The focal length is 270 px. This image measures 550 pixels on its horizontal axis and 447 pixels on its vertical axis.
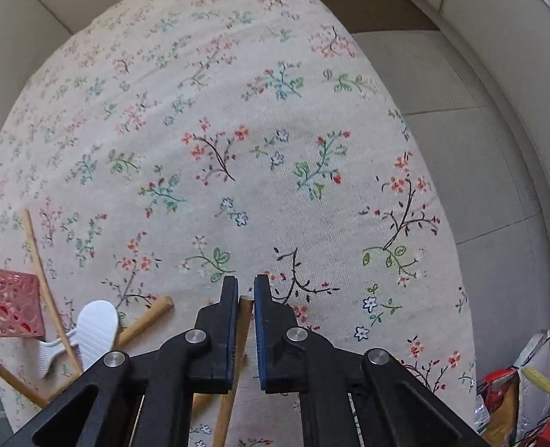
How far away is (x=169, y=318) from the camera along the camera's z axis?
0.544 feet

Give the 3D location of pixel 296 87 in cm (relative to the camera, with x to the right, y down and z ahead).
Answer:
(1.9, -10.7, 18.9)

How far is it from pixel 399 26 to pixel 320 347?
90.4 centimetres

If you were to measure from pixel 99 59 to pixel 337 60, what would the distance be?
334mm

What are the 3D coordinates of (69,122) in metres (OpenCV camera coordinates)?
(-0.260, -0.130, 0.244)

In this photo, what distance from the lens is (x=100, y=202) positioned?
198 mm

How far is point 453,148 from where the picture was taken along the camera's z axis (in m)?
0.48

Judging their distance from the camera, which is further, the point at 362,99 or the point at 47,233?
the point at 47,233

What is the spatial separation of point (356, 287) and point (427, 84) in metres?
0.64

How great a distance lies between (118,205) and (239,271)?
0.12 m

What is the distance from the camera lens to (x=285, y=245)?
6.48 inches

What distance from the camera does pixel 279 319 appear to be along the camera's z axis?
9.1 centimetres

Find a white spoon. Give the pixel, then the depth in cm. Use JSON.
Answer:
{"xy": [96, 326], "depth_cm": 16.1}

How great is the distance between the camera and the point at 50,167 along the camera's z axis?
0.756 feet

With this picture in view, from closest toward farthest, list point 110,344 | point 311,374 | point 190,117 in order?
point 311,374 < point 110,344 < point 190,117

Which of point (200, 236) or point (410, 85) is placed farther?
point (410, 85)

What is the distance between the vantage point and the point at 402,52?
1.826 feet

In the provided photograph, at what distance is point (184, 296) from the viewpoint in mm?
168
